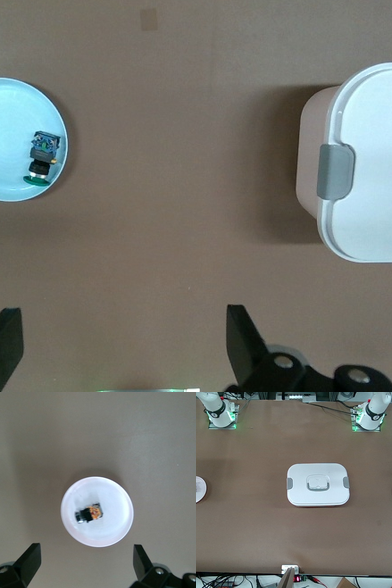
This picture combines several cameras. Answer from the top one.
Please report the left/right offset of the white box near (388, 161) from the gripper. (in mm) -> right 282 mm
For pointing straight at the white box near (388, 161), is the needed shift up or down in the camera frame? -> up
